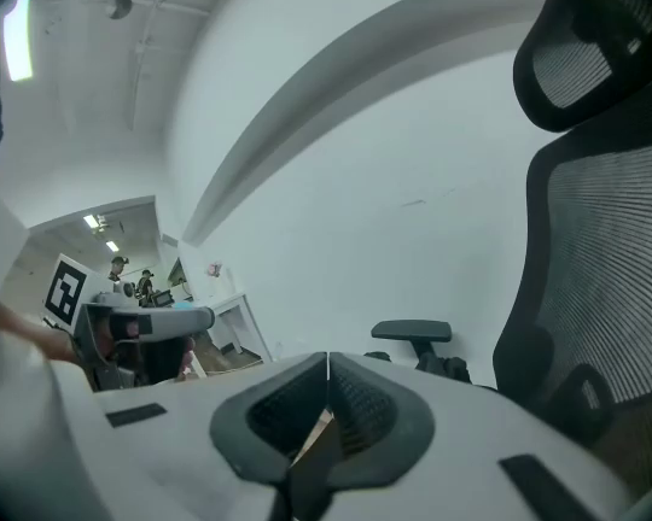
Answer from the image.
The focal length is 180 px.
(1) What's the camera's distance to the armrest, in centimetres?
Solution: 46.4 centimetres
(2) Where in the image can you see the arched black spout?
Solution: not in view
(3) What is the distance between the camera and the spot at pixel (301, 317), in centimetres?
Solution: 94.6 centimetres
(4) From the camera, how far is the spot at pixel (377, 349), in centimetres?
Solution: 69.8 centimetres
